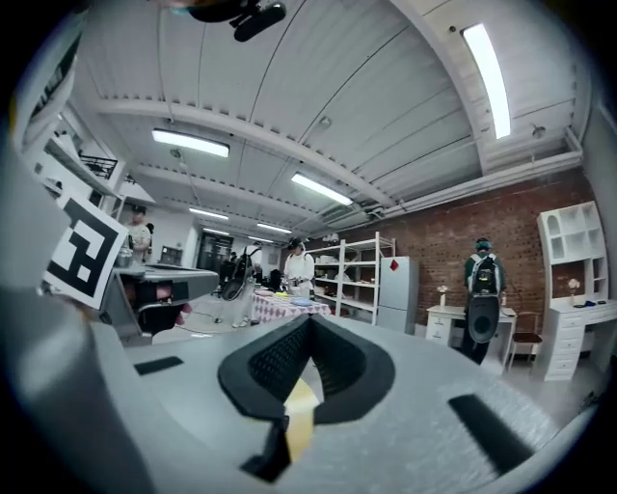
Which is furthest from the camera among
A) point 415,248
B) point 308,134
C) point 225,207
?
point 225,207

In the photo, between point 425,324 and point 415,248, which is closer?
point 425,324

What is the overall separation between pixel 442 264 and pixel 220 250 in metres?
6.631

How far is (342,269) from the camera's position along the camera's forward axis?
3.287 metres

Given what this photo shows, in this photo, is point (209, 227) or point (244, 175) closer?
point (244, 175)

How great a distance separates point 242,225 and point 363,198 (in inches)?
167.24

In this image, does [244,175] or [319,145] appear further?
[244,175]

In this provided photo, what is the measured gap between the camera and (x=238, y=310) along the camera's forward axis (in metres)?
2.294

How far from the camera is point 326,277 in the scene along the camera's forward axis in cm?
389.1

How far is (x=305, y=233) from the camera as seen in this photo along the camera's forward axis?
565.0 centimetres

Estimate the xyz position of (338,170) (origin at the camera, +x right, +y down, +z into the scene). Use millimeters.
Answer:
(458, -1186, 2163)

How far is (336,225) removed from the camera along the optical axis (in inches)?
167.57

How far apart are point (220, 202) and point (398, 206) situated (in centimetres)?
474.9

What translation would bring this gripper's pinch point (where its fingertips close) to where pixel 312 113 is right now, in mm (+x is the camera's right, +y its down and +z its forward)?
(37, -1581, 1254)

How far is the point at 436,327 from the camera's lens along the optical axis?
1489 millimetres

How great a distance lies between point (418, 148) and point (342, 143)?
42.45 inches

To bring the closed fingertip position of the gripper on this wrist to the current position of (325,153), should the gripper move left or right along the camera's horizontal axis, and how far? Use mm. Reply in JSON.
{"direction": "right", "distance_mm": 237}

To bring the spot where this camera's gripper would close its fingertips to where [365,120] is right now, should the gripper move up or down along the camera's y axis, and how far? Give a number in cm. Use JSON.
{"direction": "up", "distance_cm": 151.1}

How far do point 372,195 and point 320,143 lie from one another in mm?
1388

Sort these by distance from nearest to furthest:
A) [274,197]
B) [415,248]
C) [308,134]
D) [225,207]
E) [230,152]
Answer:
[308,134] → [230,152] → [415,248] → [274,197] → [225,207]

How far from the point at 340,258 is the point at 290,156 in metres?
2.359

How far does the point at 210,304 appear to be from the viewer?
10.079 ft

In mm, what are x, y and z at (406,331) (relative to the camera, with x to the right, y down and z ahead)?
(1532, 1391, 1871)

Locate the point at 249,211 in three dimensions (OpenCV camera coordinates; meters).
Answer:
(-2.023, -1.078, 4.555)

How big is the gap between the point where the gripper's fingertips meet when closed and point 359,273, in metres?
3.692

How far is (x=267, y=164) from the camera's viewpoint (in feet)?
7.734

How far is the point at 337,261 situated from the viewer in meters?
3.827
